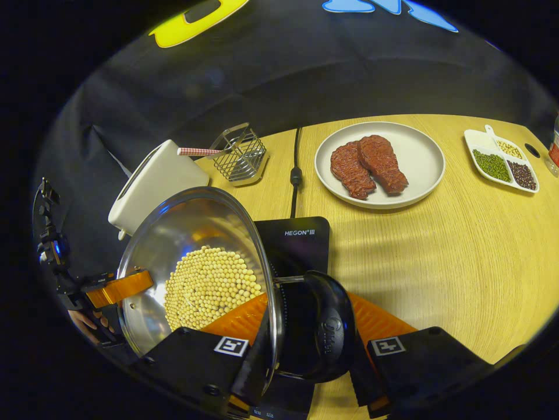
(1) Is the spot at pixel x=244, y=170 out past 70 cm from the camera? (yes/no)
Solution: No.
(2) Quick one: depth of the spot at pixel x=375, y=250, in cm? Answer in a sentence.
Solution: The z-distance from the camera to the spot at pixel x=375, y=250 is 19.6 cm.
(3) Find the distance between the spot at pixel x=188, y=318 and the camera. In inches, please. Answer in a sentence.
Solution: The spot at pixel x=188, y=318 is at a depth of 6.5 in.
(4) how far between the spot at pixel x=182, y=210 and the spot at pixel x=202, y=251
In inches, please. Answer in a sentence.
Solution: The estimated distance from the spot at pixel x=202, y=251 to the spot at pixel x=182, y=210 is 2.5 in.
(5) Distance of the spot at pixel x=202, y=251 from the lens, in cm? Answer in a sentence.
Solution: The camera is separated from the spot at pixel x=202, y=251 by 22.6 cm.
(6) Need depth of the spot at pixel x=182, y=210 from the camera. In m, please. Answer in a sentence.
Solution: In this image, the depth of the spot at pixel x=182, y=210 is roughly 0.212 m.
